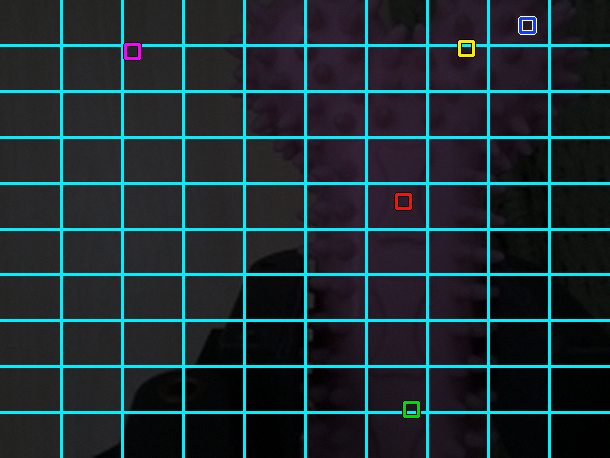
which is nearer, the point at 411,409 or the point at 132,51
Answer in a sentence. It's the point at 411,409.
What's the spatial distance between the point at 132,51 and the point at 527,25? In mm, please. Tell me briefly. Around 284 millimeters, point to point.
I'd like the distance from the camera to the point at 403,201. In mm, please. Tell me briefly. Roughly 75 millimeters from the viewpoint.
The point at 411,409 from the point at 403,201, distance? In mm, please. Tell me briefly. Best guess: 27 millimeters.
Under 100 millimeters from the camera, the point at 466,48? Yes.
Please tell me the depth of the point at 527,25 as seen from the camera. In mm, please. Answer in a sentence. That's 77 millimeters.
